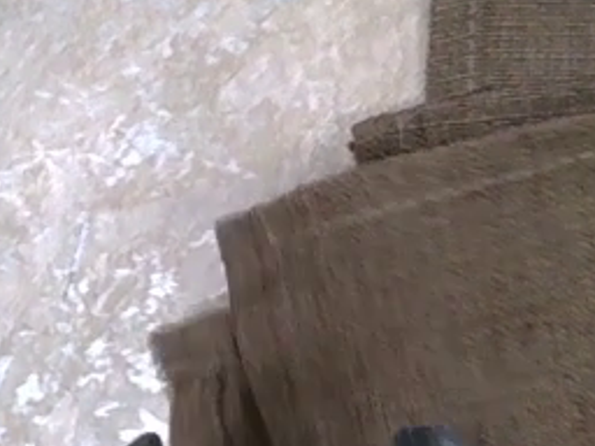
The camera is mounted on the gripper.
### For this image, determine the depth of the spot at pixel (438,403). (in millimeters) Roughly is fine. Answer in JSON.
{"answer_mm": 171}

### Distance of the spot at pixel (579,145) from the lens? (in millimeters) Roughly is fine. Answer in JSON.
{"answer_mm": 168}

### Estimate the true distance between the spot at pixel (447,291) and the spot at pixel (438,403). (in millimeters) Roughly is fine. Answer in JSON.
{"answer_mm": 19}

